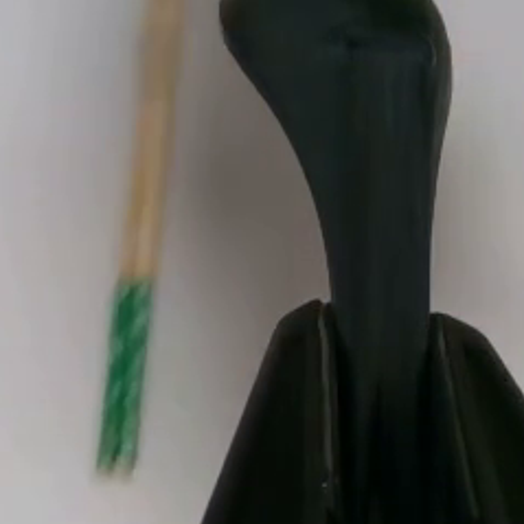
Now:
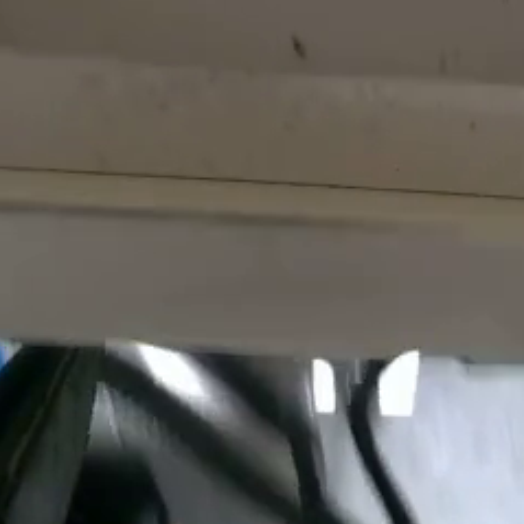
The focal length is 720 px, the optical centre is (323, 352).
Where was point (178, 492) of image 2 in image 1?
out of view
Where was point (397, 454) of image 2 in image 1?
out of view
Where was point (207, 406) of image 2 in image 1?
out of view
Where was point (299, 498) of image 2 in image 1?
out of view
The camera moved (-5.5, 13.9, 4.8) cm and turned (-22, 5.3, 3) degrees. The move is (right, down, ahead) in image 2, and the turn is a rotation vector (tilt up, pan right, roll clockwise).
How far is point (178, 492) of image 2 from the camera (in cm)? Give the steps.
In image 1: out of view, so can't triangulate
Depth ≈ 45.2 cm
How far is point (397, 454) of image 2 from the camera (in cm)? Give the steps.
In image 1: out of view, so can't triangulate
Depth ≈ 74.4 cm
